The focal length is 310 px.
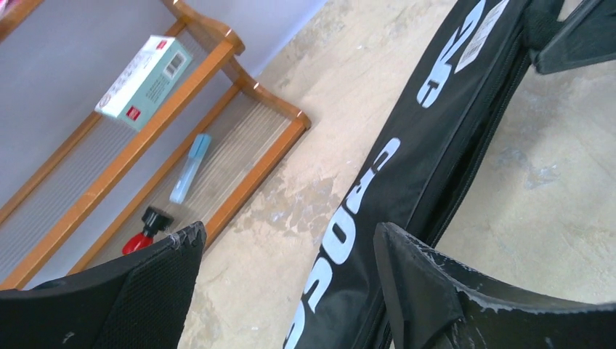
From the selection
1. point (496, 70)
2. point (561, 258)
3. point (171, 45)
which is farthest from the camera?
point (171, 45)

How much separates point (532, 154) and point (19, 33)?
58.0 centimetres

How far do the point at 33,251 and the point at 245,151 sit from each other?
0.893ft

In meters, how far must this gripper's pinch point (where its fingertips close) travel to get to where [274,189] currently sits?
0.296

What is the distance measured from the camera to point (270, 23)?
545mm

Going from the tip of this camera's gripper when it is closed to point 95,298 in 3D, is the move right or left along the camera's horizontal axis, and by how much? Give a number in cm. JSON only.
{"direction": "left", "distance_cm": 4.3}

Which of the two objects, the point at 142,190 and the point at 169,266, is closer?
the point at 169,266

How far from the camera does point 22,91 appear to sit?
37.3 cm

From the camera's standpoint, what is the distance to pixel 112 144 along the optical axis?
446mm

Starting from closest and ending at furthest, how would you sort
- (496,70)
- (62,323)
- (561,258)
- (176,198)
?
(62,323), (496,70), (561,258), (176,198)

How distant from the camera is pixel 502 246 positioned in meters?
0.303

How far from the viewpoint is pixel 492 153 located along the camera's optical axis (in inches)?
13.54

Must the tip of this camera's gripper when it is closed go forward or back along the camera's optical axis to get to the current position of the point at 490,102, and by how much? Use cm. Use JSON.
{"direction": "forward", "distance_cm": 2.8}

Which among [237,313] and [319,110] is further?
[319,110]

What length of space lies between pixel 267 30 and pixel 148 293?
0.541 metres

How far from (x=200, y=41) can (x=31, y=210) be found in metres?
0.317

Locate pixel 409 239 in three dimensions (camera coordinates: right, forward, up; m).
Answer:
(0.038, 0.123, -0.024)

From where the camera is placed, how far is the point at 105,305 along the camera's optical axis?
0.075 meters

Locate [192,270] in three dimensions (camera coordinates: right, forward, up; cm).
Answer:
(-5.0, 13.0, -3.9)

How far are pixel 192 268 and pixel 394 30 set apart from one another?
47.3 centimetres

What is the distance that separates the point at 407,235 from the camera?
130mm

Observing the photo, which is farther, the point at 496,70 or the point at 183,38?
the point at 183,38

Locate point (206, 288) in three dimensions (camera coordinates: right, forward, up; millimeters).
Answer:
(-142, 415, -148)

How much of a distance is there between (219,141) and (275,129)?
103 millimetres

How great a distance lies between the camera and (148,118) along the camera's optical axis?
0.354 metres

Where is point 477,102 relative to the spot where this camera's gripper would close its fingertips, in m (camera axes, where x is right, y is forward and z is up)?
(0.103, 0.031, 0.068)

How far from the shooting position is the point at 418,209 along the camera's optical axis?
19.4 cm
